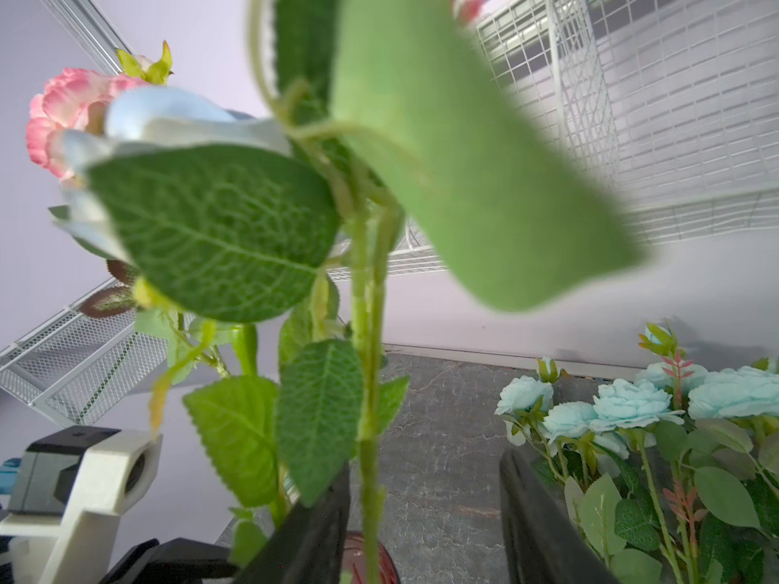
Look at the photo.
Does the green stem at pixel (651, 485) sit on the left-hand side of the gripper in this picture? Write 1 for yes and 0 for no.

0

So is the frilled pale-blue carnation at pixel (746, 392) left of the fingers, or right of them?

Right, I think.

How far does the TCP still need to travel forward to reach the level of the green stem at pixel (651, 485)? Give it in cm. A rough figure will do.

12 centimetres or so.

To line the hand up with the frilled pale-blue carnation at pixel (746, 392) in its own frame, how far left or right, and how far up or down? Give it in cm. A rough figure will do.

Shift 25 centimetres right and 9 centimetres down.

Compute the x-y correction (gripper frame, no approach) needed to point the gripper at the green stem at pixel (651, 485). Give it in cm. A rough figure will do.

Go 19 centimetres right and 18 centimetres down.

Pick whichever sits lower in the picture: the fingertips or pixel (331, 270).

In the picture, the fingertips appear lower than pixel (331, 270).

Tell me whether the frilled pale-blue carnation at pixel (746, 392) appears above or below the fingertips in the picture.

In the picture, the frilled pale-blue carnation at pixel (746, 392) is above the fingertips.

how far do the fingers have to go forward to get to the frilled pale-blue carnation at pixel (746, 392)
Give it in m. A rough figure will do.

0.13 metres or so.

